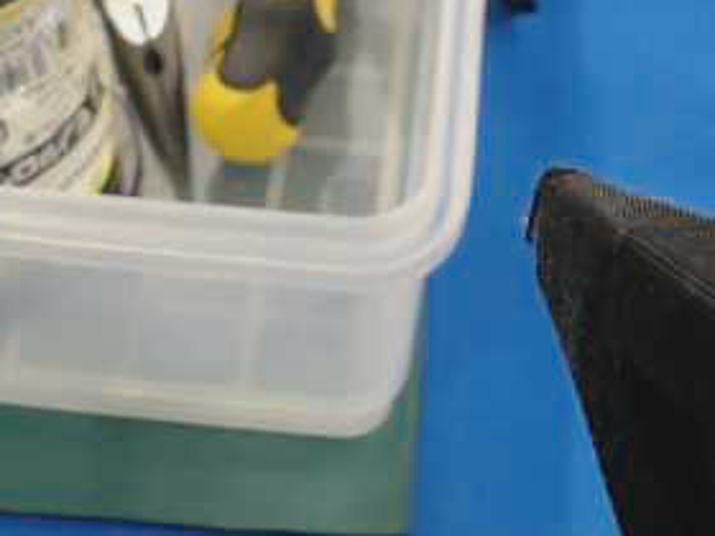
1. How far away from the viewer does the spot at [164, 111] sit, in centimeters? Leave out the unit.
38.9
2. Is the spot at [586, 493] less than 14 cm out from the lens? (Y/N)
N
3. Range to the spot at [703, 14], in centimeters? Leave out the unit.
43.0
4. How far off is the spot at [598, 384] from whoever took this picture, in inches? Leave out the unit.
5.9
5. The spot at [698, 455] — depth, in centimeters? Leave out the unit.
13.9
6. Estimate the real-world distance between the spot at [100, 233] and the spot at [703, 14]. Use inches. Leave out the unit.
8.2
